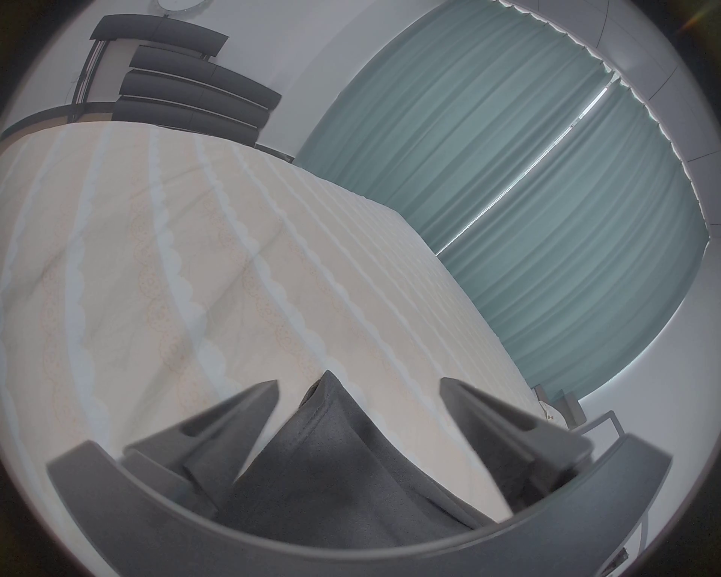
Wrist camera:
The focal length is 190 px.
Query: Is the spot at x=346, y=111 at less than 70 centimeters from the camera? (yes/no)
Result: no
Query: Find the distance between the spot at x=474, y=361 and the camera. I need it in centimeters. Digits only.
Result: 40.0
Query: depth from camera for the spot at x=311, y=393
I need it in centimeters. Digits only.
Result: 13.0
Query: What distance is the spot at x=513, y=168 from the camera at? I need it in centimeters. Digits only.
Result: 90.7
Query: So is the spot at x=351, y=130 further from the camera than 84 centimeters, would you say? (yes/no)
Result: yes
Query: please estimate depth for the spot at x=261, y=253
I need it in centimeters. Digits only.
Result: 18.3
